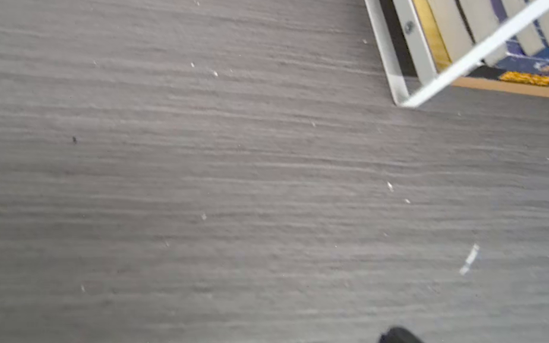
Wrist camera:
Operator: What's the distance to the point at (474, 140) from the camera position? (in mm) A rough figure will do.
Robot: Seen from the camera, the point at (474, 140) lies at a depth of 300mm.
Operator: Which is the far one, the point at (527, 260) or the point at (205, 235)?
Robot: When the point at (527, 260) and the point at (205, 235) are compared by camera distance, the farther is the point at (527, 260).
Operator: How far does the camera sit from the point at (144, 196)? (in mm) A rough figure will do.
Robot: The point at (144, 196) sits 192mm from the camera.
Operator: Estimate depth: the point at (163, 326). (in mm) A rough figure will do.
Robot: Along the camera's viewing axis, the point at (163, 326) is 177mm out.
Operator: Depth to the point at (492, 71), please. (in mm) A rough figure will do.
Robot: The image puts the point at (492, 71) at a depth of 258mm.
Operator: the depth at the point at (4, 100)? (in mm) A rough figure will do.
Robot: In this image, the depth of the point at (4, 100) is roughly 176mm.
